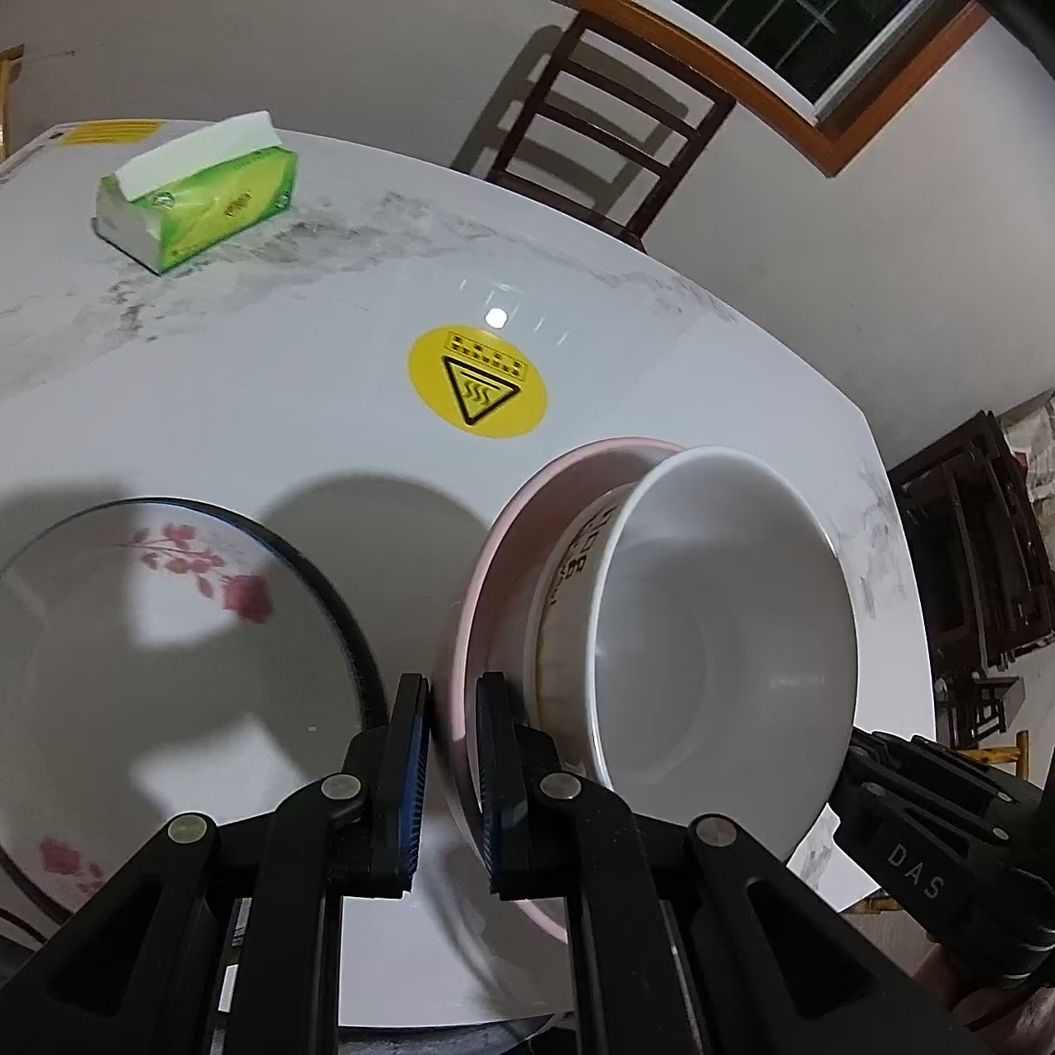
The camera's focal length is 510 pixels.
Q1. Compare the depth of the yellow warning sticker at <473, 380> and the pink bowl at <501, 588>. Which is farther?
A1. The yellow warning sticker is farther.

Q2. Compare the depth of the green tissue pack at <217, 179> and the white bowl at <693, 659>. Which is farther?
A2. The green tissue pack is farther.

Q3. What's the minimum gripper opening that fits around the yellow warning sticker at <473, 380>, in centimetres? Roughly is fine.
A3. Somewhere near 10 cm.

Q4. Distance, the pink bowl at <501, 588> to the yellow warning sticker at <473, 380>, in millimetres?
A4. ~220 mm

